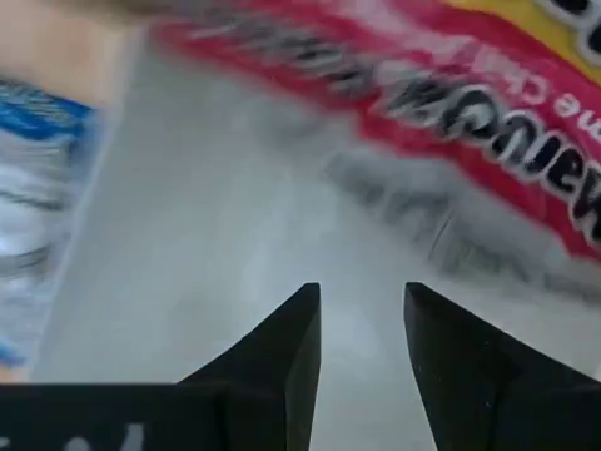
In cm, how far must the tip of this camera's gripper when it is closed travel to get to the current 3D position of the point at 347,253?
5.7

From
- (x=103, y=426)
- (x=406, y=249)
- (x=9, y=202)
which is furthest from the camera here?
(x=406, y=249)

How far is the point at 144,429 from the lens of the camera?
36mm

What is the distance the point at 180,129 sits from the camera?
0.558ft

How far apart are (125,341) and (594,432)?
0.177m

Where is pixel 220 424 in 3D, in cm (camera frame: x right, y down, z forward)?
(-0.7, 1.7, 3.6)

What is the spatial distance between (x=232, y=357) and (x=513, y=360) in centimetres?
4.5

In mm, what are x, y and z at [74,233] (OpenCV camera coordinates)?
(-84, 3, 158)

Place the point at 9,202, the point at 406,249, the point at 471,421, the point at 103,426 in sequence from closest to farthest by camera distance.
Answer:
1. the point at 103,426
2. the point at 471,421
3. the point at 9,202
4. the point at 406,249

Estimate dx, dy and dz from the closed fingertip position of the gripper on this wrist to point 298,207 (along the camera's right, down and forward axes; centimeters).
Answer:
(-1.9, -2.6, 5.8)

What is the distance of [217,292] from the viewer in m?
0.173

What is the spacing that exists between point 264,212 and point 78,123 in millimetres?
76

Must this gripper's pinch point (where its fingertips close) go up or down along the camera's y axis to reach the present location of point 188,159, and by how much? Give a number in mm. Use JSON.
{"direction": "up", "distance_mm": 46}

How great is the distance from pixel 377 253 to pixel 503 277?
0.168 ft

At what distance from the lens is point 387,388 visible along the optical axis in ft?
0.544

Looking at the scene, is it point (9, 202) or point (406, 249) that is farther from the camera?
point (406, 249)

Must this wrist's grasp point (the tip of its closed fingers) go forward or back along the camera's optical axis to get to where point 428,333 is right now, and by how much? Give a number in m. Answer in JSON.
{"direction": "back", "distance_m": 0.023}

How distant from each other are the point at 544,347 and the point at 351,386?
0.080m

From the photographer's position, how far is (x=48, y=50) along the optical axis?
6.87 inches

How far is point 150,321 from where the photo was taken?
0.177m

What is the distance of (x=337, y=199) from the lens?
164 millimetres

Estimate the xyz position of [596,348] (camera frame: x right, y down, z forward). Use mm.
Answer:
(119, 49, 153)

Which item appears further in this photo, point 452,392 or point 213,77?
point 213,77

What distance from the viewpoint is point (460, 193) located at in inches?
6.02

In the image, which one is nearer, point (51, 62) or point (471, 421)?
point (471, 421)

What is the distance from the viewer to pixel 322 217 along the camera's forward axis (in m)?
0.165

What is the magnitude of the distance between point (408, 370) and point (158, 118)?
146 millimetres
